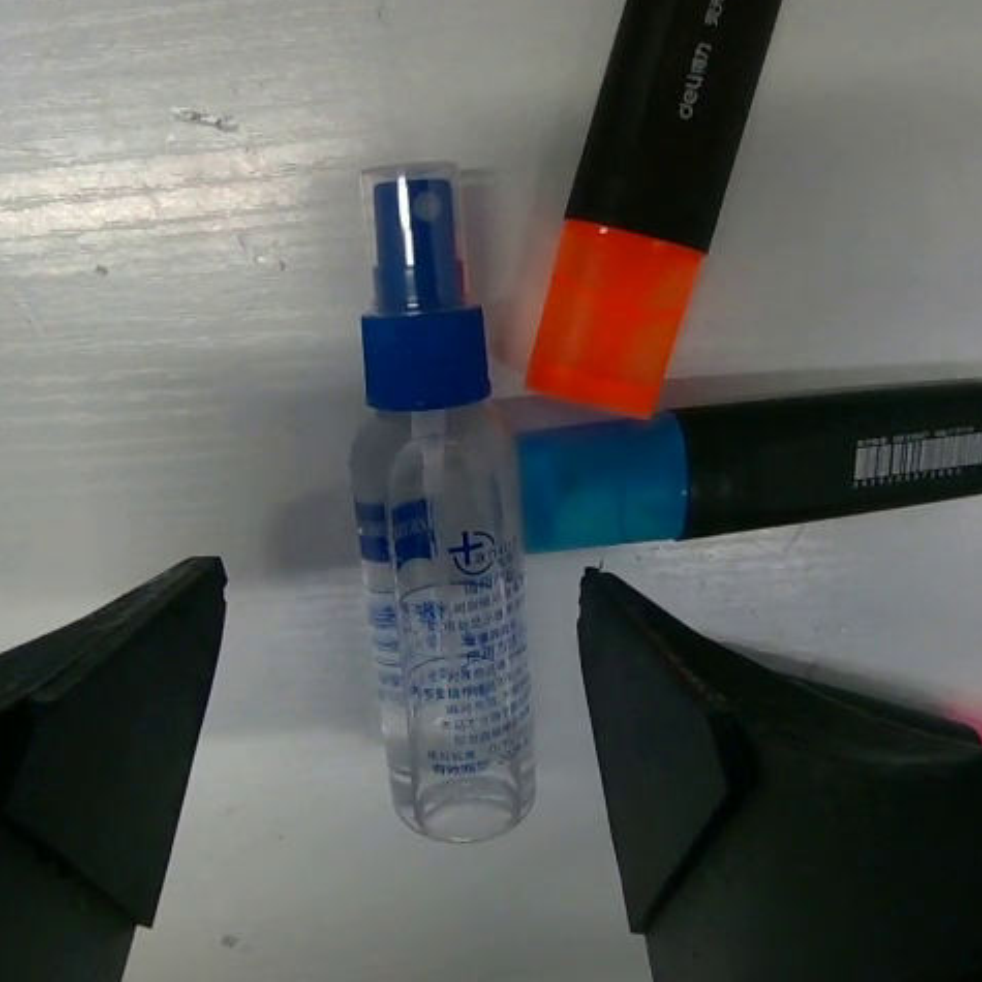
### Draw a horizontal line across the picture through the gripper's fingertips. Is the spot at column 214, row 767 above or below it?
below

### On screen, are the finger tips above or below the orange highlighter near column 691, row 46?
below

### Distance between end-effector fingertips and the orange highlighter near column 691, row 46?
about 105 mm

